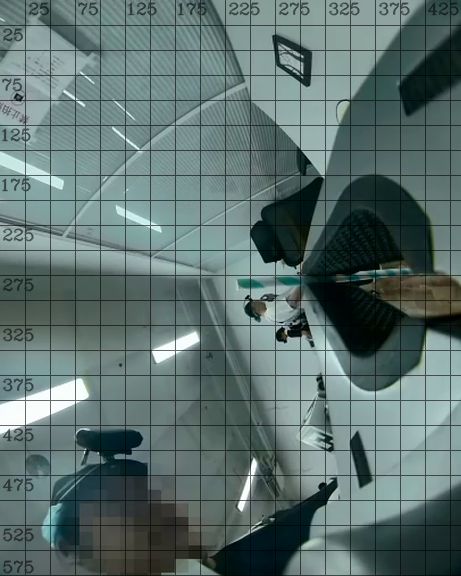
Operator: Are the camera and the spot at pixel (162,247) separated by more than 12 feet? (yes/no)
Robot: No
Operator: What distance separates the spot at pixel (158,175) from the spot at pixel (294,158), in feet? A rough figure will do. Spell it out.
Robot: Four feet
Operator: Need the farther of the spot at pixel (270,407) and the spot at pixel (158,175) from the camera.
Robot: The spot at pixel (270,407)
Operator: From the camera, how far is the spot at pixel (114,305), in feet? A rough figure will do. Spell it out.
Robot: Eight feet
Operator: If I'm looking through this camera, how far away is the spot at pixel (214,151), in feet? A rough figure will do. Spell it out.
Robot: Three feet
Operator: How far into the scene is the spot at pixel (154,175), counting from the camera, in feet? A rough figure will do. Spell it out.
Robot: Three feet
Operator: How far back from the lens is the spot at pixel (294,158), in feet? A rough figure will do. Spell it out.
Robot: Four feet
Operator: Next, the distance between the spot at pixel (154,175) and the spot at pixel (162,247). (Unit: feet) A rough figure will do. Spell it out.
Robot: Four feet
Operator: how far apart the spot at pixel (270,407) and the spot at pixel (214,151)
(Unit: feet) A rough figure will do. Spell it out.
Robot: Sixteen feet
